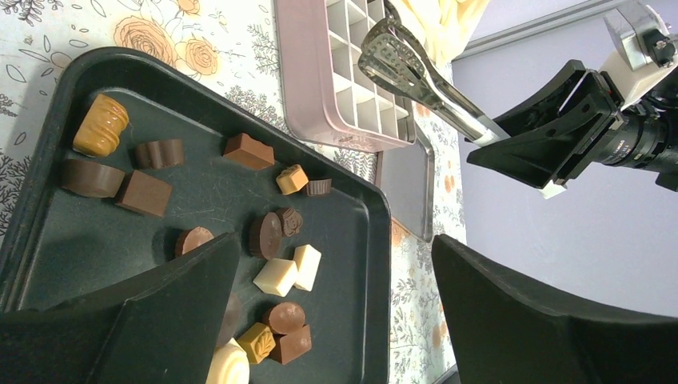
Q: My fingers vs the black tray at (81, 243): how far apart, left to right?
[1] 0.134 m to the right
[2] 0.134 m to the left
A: [2] 0.134 m to the left
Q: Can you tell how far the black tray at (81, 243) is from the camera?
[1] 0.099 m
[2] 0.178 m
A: [2] 0.178 m
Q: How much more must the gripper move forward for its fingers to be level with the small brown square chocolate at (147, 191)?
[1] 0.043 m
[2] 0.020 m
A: [1] 0.043 m
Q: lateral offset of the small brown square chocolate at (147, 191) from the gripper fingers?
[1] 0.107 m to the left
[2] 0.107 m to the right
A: [1] 0.107 m to the left
